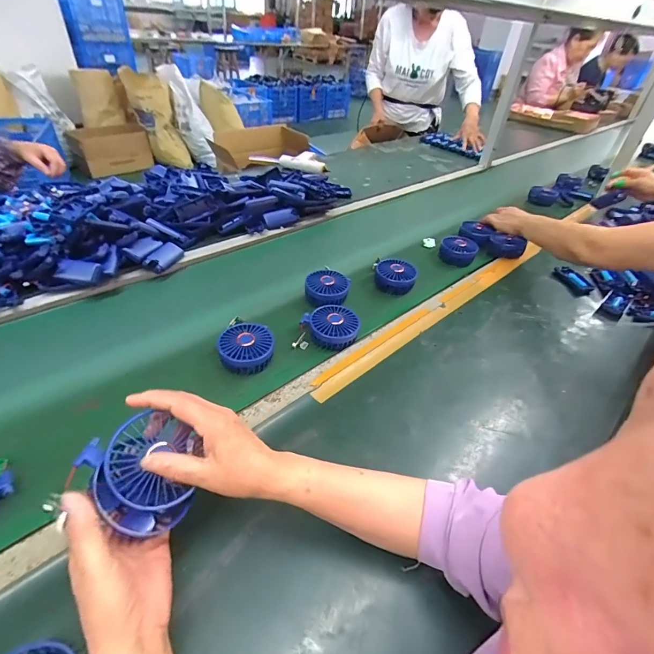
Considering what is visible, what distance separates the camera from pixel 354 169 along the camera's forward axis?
127.4 cm

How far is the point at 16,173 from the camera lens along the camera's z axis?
3.367 feet

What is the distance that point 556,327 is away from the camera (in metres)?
0.746

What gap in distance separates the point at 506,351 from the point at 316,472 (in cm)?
47.0

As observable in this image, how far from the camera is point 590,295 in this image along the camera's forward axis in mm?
819

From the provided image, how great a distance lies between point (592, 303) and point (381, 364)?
52.7 cm

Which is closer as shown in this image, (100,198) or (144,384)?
(144,384)

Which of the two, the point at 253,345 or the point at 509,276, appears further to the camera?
the point at 509,276

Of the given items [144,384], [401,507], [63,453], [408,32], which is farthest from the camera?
[408,32]

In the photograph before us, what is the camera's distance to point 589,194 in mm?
1254

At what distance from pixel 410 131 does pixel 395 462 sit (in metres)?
1.575

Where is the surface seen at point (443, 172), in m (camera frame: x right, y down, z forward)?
(0.421, -0.559, 1.343)

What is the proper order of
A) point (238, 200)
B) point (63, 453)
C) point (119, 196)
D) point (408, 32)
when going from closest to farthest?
point (63, 453) < point (119, 196) < point (238, 200) < point (408, 32)

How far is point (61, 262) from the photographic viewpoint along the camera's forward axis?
693 millimetres

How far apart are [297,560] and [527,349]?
0.538 m

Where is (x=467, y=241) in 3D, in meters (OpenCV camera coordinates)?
(0.338, -0.205, 0.895)

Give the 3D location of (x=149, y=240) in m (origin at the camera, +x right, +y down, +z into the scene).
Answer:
(-0.367, -0.178, 0.774)

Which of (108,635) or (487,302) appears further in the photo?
(487,302)

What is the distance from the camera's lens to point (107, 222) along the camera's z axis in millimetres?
736

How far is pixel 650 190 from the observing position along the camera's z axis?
101.6 cm

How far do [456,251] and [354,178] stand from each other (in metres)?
0.548

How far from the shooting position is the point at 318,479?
14.19 inches

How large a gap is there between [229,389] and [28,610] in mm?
317
